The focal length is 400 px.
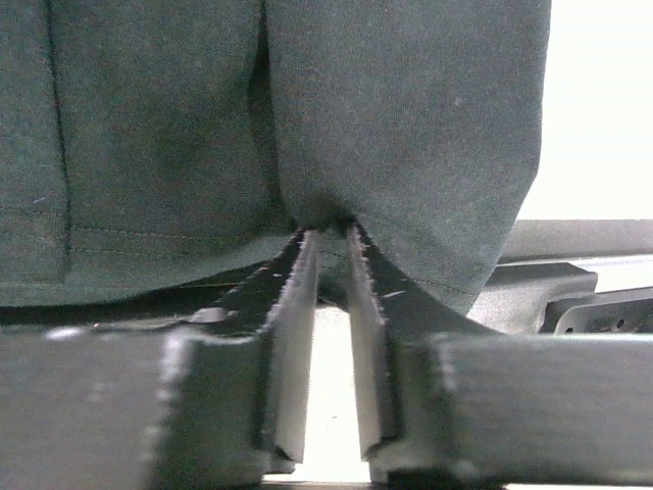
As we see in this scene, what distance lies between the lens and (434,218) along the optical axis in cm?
14.3

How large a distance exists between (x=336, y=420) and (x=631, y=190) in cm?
21.7

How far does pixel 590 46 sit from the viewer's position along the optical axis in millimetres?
194

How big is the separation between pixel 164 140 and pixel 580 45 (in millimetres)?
204

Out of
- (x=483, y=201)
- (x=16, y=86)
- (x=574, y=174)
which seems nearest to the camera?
(x=16, y=86)

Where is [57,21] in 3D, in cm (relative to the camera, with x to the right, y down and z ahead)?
(-7.5, -6.1, 10.5)

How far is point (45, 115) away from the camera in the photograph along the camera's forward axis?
0.11 meters

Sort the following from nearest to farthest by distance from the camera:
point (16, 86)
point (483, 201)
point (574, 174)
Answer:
point (16, 86) < point (483, 201) < point (574, 174)

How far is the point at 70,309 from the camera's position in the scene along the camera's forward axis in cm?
12.5

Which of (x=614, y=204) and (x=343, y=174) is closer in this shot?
(x=343, y=174)

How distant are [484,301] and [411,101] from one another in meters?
0.11

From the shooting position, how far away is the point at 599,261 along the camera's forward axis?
0.746ft

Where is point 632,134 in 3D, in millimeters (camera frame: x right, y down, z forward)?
(175, -63, 218)

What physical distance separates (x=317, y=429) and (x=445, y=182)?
0.12 metres

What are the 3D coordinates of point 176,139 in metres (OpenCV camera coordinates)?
(-0.050, -0.034, 0.125)

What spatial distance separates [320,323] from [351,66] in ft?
0.32

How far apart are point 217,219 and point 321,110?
0.172 ft

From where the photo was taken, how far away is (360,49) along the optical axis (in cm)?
12.4

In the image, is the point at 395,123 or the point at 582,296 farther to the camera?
the point at 582,296

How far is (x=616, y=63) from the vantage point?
203 mm

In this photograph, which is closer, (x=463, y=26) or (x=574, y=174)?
(x=463, y=26)

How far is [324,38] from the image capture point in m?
0.12

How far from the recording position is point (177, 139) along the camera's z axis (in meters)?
0.12
